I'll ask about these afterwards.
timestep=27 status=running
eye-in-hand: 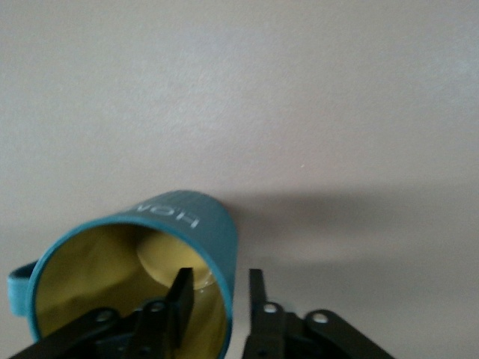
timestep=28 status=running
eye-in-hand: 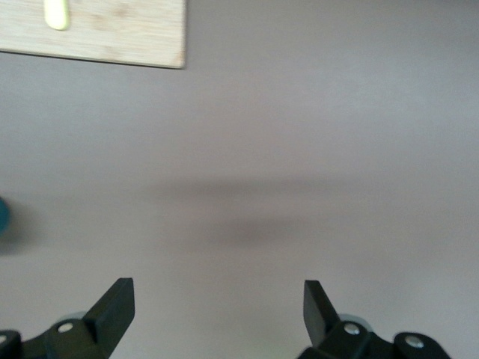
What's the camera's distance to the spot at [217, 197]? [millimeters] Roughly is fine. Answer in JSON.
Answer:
{"answer_mm": 488}
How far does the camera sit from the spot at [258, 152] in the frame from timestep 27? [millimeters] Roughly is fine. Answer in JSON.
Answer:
{"answer_mm": 202}
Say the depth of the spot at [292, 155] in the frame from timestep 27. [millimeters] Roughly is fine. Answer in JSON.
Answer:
{"answer_mm": 201}
